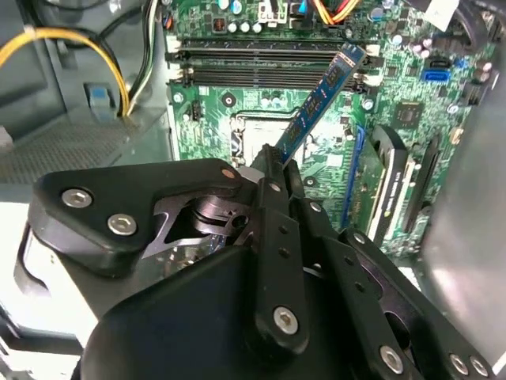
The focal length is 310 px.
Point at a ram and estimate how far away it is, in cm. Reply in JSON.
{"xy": [320, 98], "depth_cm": 15.2}
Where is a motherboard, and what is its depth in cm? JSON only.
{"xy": [396, 103], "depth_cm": 25.0}
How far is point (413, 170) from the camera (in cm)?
26.9
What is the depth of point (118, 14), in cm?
24.6
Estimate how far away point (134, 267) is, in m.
0.08
